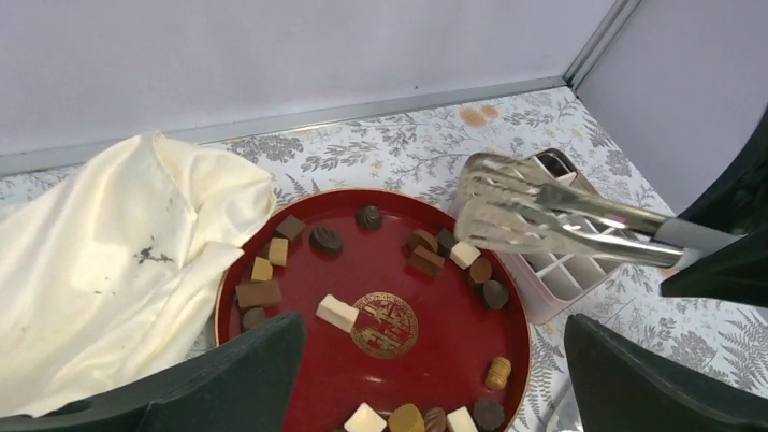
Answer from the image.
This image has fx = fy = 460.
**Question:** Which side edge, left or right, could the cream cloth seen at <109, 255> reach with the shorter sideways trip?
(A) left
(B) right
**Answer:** (A)

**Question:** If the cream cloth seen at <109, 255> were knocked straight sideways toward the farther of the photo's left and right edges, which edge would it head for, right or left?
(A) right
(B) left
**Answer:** (A)

